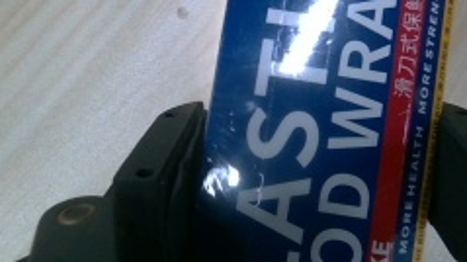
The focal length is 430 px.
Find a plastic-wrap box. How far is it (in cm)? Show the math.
Location: (309, 221)
Edge pixels: (214, 92), (434, 119)
Apparent size = √((434 − 214)² + (119 − 92)²) = 222 px
Actual size ≈ 4.2 cm
Distance from the camera = focal length × actual size ÷ apparent size = 430 × 4.2 ÷ 222 = 8.1 cm
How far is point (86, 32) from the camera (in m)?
0.13
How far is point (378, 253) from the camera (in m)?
0.08
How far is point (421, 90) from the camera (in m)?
0.08
